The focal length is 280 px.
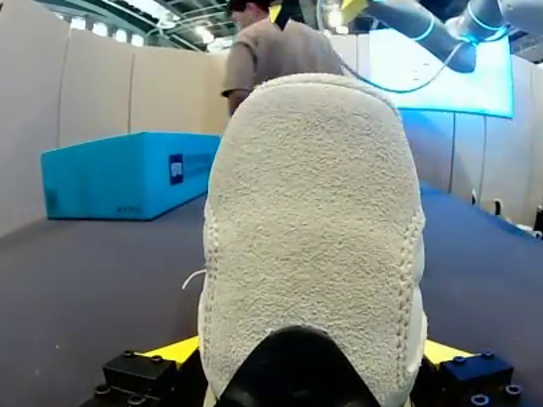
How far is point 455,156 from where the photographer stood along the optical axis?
1.86 metres

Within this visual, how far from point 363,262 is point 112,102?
2525mm

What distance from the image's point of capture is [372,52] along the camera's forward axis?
1.83 m

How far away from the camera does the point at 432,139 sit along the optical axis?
193.6 centimetres

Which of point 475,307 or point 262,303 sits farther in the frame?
point 475,307

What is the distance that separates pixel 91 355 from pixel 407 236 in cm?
17.8

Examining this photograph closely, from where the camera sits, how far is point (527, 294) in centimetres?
16.4

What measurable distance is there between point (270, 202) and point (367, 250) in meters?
0.03

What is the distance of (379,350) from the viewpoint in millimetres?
61

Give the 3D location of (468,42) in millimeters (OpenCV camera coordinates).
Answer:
(497, -455, 524)

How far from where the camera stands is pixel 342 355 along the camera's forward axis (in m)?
0.06

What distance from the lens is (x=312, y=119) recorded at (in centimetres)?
7.0

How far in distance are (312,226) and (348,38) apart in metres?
2.57

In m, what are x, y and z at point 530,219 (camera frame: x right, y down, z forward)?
(2.264, 0.072, 1.712)

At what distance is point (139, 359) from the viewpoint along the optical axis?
0.08 meters

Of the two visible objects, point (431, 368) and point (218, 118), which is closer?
point (431, 368)

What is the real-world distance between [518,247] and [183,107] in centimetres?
272.9

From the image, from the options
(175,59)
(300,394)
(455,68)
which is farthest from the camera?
(175,59)

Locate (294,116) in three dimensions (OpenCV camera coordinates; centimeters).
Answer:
(0.5, -2.3, 7.1)

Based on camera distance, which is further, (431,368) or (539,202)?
(539,202)

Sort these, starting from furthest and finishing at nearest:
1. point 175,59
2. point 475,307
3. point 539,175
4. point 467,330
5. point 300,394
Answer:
point 175,59
point 539,175
point 475,307
point 467,330
point 300,394

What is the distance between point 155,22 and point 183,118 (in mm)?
3437

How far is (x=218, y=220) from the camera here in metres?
0.08
